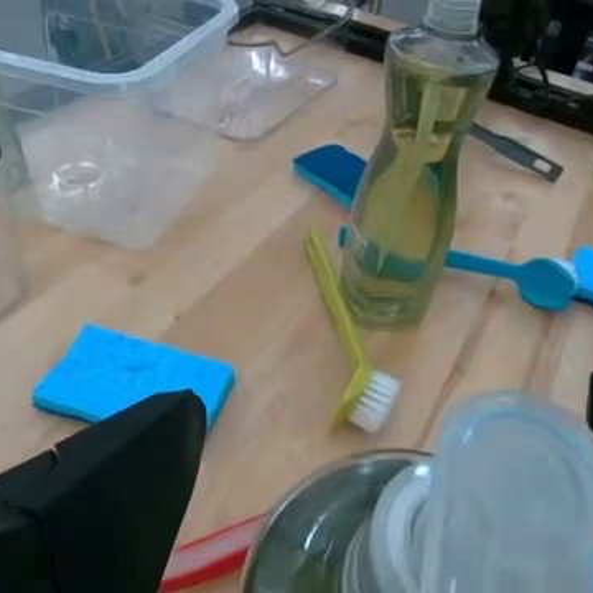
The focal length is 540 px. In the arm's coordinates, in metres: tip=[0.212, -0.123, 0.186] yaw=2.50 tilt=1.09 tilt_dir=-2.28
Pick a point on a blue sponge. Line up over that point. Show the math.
Blue sponge: at (116, 368)
Where the gripper would land: below the picture
Error right in the picture: about -0.125 m
Error up in the picture: about 0.132 m
Picture right, in the arm's axes = (cos(yaw), sin(yaw)) = (cos(2.50), sin(2.50)) = (-0.801, 0.598)
Picture up, in the arm's axes = (-sin(yaw), cos(yaw)) = (-0.598, -0.801)
Move = error right * picture right + error up * picture up = -0.125 * (-0.801, 0.598) + 0.132 * (-0.598, -0.801) = (0.021, -0.180) m
New position = tip + move = (0.212, -0.123) + (0.021, -0.180) = (0.233, -0.303) m
Length of the move = sqrt(0.021^2 + (-0.180)^2) = 0.181 m
Lined up before moving (within 0.02 m)? 0.181 >= 0.02, so no
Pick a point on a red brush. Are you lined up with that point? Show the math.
Red brush: at (211, 557)
Where the gripper would land: below the picture
Error right in the picture: about -0.047 m
Error up in the picture: about 0.021 m
Picture right, in the arm's axes = (cos(yaw), sin(yaw)) = (cos(2.50), sin(2.50)) = (-0.801, 0.598)
Picture up, in the arm's axes = (-sin(yaw), cos(yaw)) = (-0.598, -0.801)
Move = error right * picture right + error up * picture up = -0.047 * (-0.801, 0.598) + 0.021 * (-0.598, -0.801) = (0.025, -0.045) m
New position = tip + move = (0.212, -0.123) + (0.025, -0.045) = (0.237, -0.168) m
Length of the move = sqrt(0.025^2 + (-0.045)^2) = 0.051 m
Lined up (within 0.02 m)? 0.051 >= 0.02, so no
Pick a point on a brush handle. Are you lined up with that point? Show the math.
Brush handle: at (313, 244)
Where the gripper would land: below the picture
Error right in the picture: about -0.006 m
Error up in the picture: about 0.276 m
Picture right, in the arm's axes = (cos(yaw), sin(yaw)) = (cos(2.50), sin(2.50)) = (-0.801, 0.598)
Picture up, in the arm's axes = (-sin(yaw), cos(yaw)) = (-0.598, -0.801)
Move = error right * picture right + error up * picture up = -0.006 * (-0.801, 0.598) + 0.276 * (-0.598, -0.801) = (-0.160, -0.225) m
New position = tip + move = (0.212, -0.123) + (-0.160, -0.225) = (0.052, -0.348) m
Length of the move = sqrt((-0.160)^2 + (-0.225)^2) = 0.276 m
Lined up (within 0.02 m)? 0.276 >= 0.02, so no
